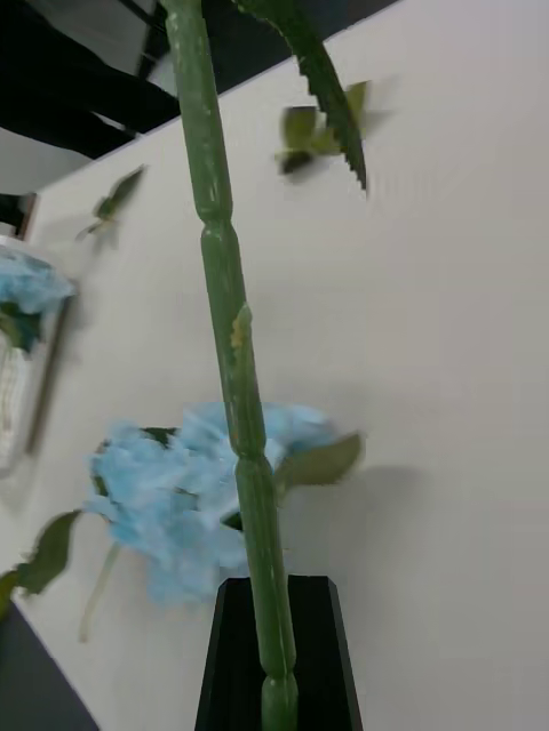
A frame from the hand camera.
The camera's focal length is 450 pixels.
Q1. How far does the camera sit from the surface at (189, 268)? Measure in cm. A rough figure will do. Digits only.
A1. 51

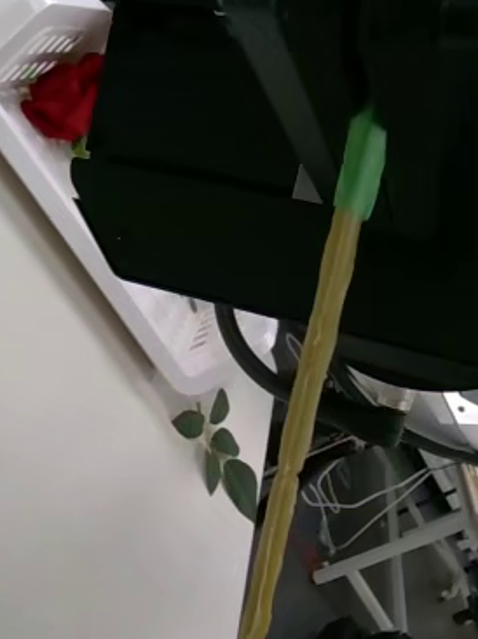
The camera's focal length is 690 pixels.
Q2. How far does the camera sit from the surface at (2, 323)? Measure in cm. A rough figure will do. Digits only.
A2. 50

